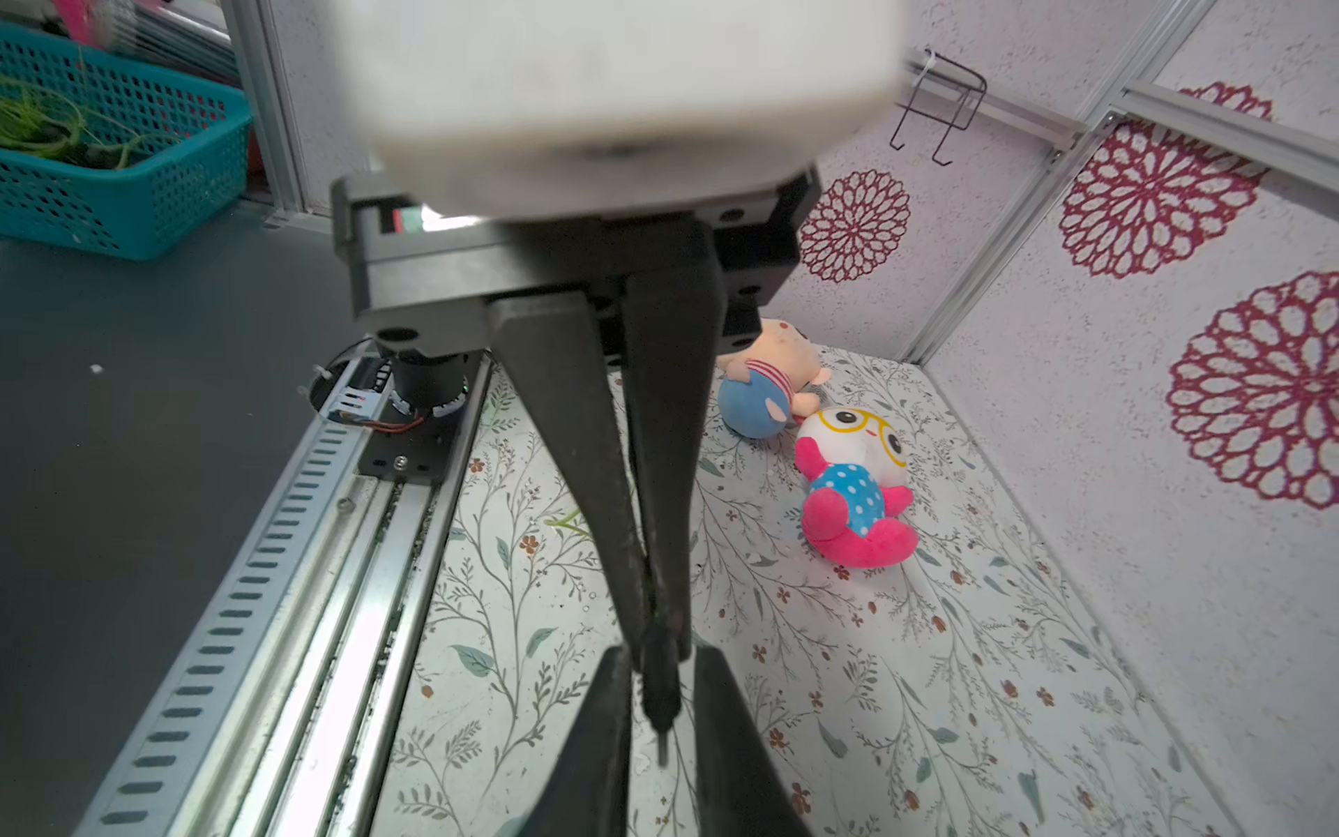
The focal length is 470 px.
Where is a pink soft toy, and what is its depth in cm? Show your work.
Pixel: (848, 448)
Edges: (845, 407), (864, 568)
Size in pixels = √((864 - 845)² + (568 - 407)²) = 162 px
Actual size ≈ 17.1 cm
Distance from the camera = focal length × actual size / size in pixels = 470 × 17.1 / 162 = 49.6 cm
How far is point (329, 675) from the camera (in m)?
0.311
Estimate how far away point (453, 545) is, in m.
0.390
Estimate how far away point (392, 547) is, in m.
0.375
